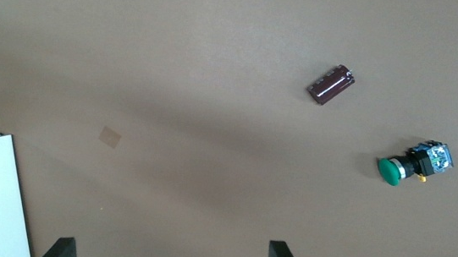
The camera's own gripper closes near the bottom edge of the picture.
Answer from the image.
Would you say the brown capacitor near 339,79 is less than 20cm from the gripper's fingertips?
No

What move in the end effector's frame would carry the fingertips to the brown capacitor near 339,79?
19.4cm right / 9.1cm up / 26.2cm forward

